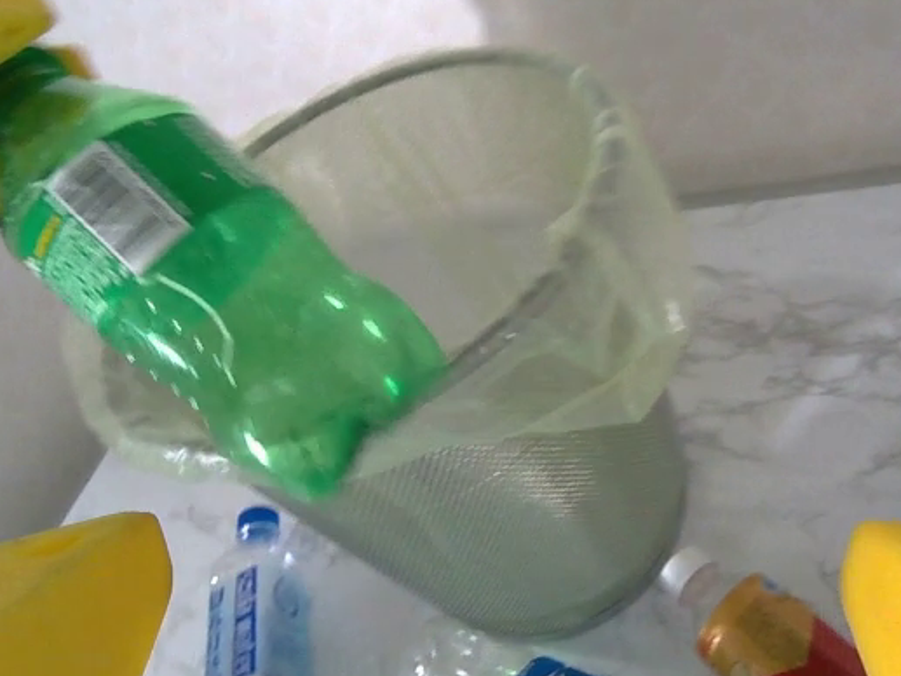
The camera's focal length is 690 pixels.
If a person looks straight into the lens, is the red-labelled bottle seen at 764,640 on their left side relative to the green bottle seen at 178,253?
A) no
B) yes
B

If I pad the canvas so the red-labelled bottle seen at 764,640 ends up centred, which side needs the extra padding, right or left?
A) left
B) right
B

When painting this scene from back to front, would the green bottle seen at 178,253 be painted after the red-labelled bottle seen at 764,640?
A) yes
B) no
A

